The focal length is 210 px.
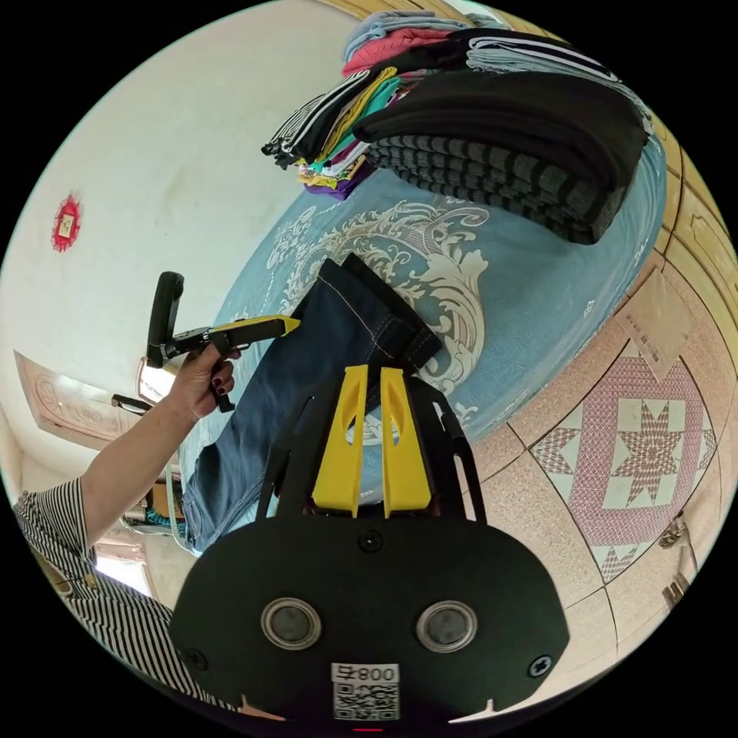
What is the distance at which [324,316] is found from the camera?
0.29 m

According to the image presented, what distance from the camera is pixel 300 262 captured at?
1.442 feet

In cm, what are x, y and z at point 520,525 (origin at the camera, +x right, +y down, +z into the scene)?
(46.2, 46.4, 47.5)

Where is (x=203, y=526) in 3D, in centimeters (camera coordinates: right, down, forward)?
(-56.2, 50.2, 47.9)

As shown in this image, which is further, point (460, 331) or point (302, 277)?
point (302, 277)

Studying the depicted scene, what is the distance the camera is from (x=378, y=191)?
33.2 centimetres

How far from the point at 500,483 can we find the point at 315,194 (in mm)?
1119

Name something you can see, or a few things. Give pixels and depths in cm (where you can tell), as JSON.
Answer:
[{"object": "bed", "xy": [523, 284], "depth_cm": 15.5}, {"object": "striped sleeve", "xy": [84, 554]}, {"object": "jeans", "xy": [338, 338]}]

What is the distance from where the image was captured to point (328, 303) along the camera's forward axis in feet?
0.93

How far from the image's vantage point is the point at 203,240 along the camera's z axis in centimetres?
64.4

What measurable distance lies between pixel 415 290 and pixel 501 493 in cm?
66.9

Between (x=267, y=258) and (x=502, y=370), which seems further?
(x=267, y=258)

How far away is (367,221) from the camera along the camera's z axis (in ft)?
1.05

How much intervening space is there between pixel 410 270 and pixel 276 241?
26.40 inches

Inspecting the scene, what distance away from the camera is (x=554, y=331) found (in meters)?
0.17

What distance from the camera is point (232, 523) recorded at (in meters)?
0.35

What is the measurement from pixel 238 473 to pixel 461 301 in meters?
0.48

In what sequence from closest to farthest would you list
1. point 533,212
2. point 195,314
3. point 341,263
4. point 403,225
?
point 533,212
point 403,225
point 341,263
point 195,314
